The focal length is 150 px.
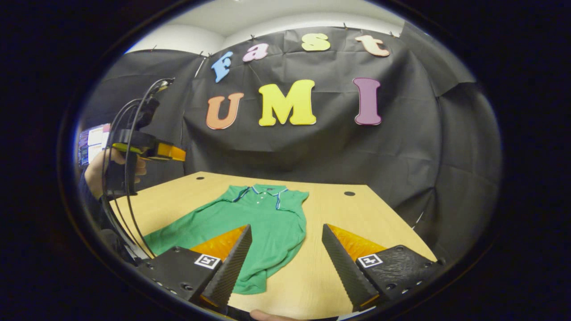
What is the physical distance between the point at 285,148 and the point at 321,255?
0.657 metres

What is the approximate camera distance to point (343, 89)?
24.63 inches

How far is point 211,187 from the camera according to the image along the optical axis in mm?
656

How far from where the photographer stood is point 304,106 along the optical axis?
723 mm

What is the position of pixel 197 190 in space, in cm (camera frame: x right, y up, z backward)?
(-44.3, -14.6, -59.3)

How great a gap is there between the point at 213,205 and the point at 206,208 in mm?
35

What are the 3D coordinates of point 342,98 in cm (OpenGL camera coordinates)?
(29.5, 40.0, -63.7)

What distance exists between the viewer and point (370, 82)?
547 mm

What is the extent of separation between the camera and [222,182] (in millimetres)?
747

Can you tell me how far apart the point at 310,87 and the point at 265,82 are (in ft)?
0.986

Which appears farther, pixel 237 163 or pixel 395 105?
pixel 237 163

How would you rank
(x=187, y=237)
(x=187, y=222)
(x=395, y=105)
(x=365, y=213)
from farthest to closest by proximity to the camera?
(x=395, y=105), (x=365, y=213), (x=187, y=222), (x=187, y=237)

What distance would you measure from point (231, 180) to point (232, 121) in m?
0.444

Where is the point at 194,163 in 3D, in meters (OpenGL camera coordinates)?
(-0.751, 0.011, -0.977)

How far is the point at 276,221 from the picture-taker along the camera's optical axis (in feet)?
1.343

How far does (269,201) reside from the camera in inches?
21.26

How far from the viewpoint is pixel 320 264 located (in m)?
0.224

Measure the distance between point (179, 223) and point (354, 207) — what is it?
61.8cm

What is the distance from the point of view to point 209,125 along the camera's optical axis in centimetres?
88.5

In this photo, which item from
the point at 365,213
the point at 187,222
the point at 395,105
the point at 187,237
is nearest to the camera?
the point at 187,237

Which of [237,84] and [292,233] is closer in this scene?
[292,233]

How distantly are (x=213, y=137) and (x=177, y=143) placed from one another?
0.374 m

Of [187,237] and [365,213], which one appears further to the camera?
[365,213]
